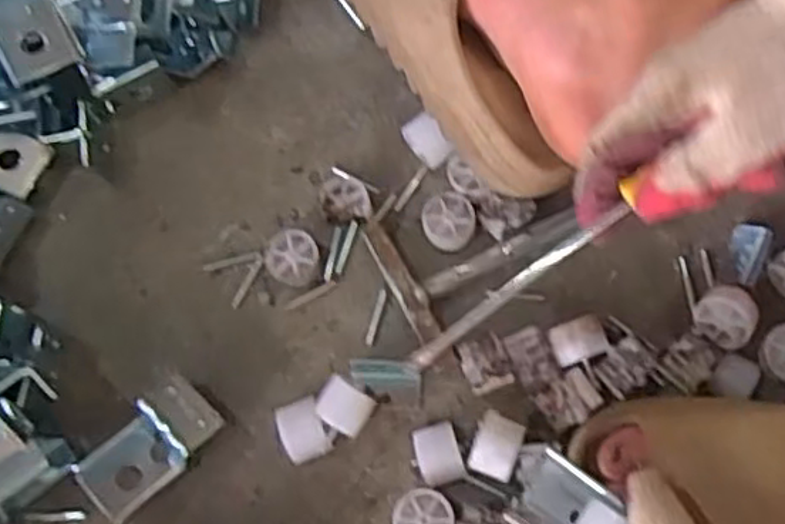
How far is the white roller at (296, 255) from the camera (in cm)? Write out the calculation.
Endpoints: (293, 227), (293, 289)
Actual size ~ 4.0 cm
Apparent size = 289 - 227 = 62 px
Focal length ~ 860 px
Depth = focal length * actual size / apparent size = 860 * 4.0 / 62 = 55.5 cm
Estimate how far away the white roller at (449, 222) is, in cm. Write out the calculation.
Endpoints: (449, 191), (449, 253)
Actual size ~ 4.2 cm
Apparent size = 253 - 191 = 62 px
Depth = focal length * actual size / apparent size = 860 * 4.2 / 62 = 58.3 cm
